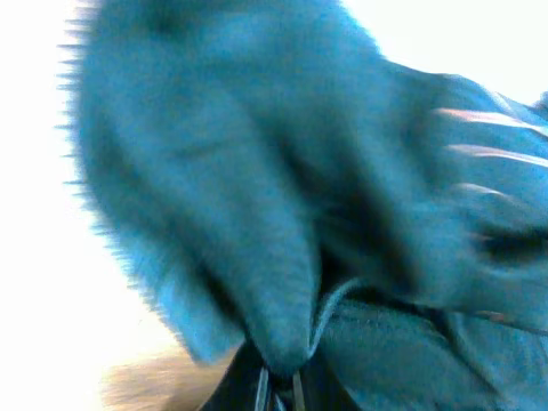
depth of the jersey seen at (x=377, y=228)
A) 10.9 centimeters B) 5.0 centimeters
A
closest to cam between the spot at pixel (x=119, y=271) and the spot at pixel (x=475, y=363)?
A) the spot at pixel (x=119, y=271) B) the spot at pixel (x=475, y=363)
A
So is the spot at pixel (x=541, y=178) further from the camera than 8 centimeters, would you say?
A) Yes B) No
A
So how far away from us is the spot at pixel (x=465, y=379) in this picture?
A) 4.4 centimeters B) 7.4 centimeters C) 12.5 centimeters
C
